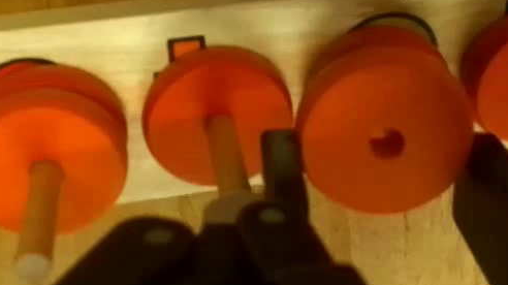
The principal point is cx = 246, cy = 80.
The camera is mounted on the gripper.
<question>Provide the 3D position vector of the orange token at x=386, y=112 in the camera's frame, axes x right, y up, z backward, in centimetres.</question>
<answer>(2.9, -0.6, -15.7)</answer>
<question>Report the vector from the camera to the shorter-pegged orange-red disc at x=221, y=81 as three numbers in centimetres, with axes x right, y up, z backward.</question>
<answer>(-0.6, 0.0, -17.5)</answer>
